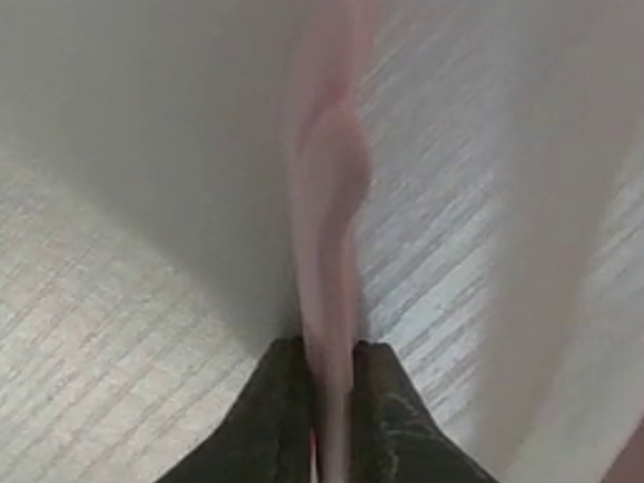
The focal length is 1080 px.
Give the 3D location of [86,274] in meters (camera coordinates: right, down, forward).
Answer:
(-0.029, 0.004, 0.133)

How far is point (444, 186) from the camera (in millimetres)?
137

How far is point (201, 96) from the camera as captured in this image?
0.122 m

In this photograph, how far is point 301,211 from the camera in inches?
5.27

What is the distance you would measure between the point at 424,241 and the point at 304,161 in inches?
0.89

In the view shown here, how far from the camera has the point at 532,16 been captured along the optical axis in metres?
0.125

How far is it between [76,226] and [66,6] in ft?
0.094

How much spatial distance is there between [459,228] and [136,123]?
0.149 feet

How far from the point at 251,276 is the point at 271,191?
1.3 centimetres

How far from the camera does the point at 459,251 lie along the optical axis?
14.4 cm

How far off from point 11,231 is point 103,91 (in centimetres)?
2.2

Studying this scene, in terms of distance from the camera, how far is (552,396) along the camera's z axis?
16.7 cm

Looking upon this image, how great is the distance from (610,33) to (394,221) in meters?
0.035

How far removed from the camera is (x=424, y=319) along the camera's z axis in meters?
0.151

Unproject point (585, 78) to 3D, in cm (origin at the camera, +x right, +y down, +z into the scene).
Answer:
(3.2, -2.0, 13.2)

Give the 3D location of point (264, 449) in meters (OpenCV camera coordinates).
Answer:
(-0.005, 0.019, 0.100)

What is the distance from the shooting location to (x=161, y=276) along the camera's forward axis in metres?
0.136

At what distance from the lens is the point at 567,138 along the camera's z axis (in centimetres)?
13.7
